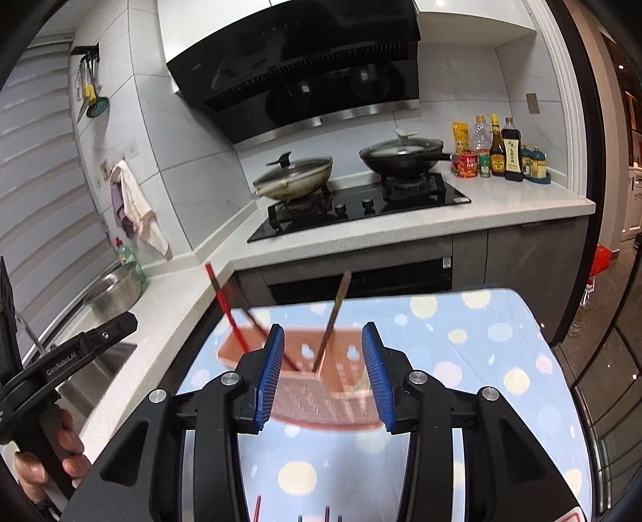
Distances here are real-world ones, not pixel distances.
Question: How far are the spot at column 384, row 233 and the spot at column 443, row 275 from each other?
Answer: Roughly 246 millimeters

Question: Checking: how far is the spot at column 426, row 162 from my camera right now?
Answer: Roughly 729 millimeters

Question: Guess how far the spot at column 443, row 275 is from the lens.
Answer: Roughly 705 millimeters

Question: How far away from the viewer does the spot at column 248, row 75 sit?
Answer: Roughly 657 millimeters

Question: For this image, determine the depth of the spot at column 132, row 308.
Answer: Roughly 661 millimeters

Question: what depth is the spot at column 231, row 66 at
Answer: Roughly 614 millimeters

